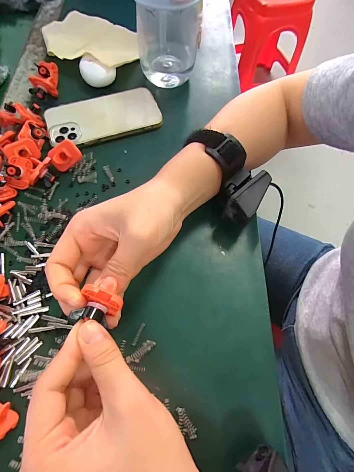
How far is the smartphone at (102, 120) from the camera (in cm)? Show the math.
Opposite edges: (47, 132), (158, 106)
Real span across the view ≈ 15.0 cm
Span in pixels = √((158 − 47)² + (132 − 106)²) = 114 px
Focal length ≈ 260 px
Depth = focal length × real span / span in pixels = 260 × 15.0 / 114 = 34.2 cm
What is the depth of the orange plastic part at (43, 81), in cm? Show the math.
Opposite edges: (52, 61), (52, 96)
Real span across the view ≈ 4.8 cm
Span in pixels = 96 − 61 = 35 px
Depth = focal length × real span / span in pixels = 260 × 4.8 / 35 = 35.7 cm
